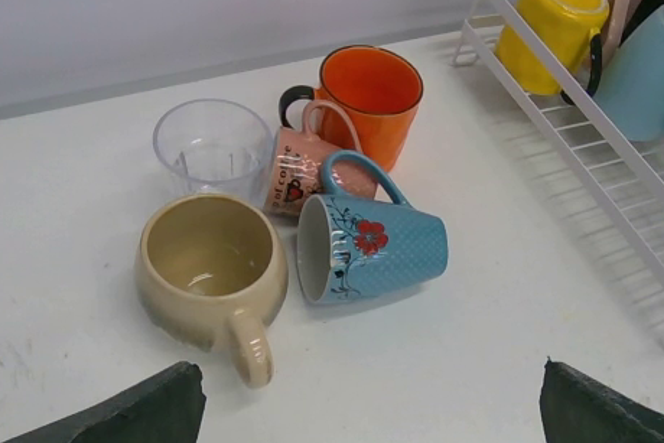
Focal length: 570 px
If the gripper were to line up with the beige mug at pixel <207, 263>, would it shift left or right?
Left.
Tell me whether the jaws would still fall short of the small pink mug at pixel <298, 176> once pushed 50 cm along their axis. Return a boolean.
False
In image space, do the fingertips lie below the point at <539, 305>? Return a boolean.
True.
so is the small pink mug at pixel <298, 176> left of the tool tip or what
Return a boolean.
True
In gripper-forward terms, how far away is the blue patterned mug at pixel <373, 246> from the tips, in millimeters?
Approx. 208 mm.
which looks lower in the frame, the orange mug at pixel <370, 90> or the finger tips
The finger tips.
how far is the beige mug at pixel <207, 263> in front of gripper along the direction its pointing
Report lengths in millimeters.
Approx. 209 mm.
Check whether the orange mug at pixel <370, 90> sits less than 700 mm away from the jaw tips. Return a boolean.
True
